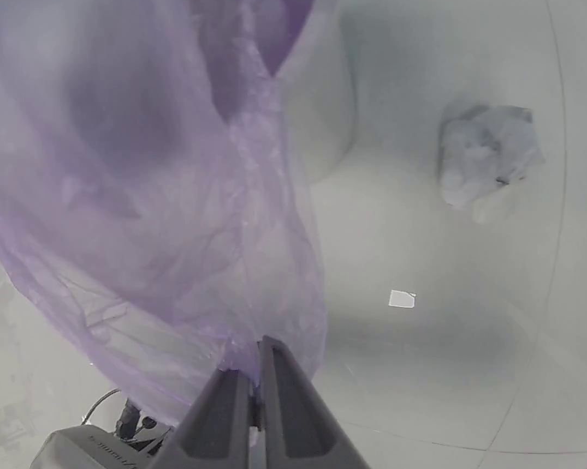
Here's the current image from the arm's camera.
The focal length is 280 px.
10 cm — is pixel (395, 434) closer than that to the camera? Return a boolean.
False
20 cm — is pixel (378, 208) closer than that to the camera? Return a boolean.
False
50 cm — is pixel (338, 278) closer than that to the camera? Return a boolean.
True
